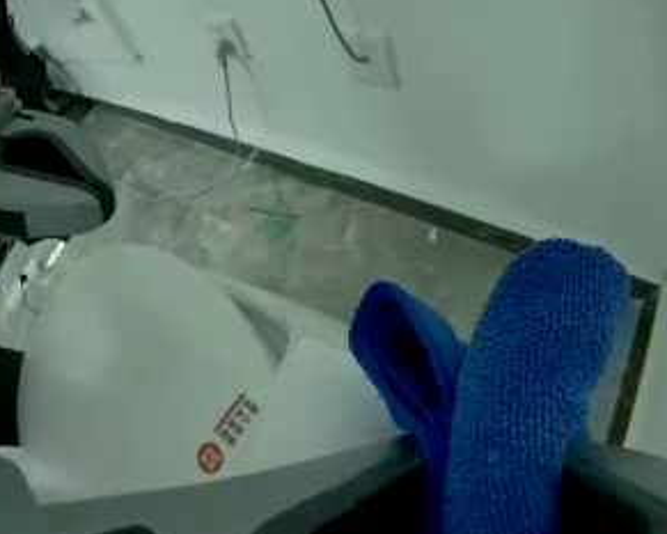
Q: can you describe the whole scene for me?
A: a fuzzy blue cloth sticks up in the foreground, next to a smooth, rounded white surface with a red logo on it. behind that is a shiny grey floor running up to a pale wall with a dark skirting strip. there are outlets on the wall with cables, and a grey and black object sits at the left edge.
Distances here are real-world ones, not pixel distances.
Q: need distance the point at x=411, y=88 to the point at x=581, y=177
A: about 30.8 centimetres
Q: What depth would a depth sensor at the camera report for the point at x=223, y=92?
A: about 87.3 centimetres
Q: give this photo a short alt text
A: a blue towel-like cloth in front of a white rounded surface, with a grey floor and a pale wall with outlets behind.
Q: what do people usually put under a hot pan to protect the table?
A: a trivet
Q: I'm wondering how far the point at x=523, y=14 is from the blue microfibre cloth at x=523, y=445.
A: about 43.7 centimetres
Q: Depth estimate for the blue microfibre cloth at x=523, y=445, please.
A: about 6.6 centimetres
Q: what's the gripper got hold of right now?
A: a blue cloth
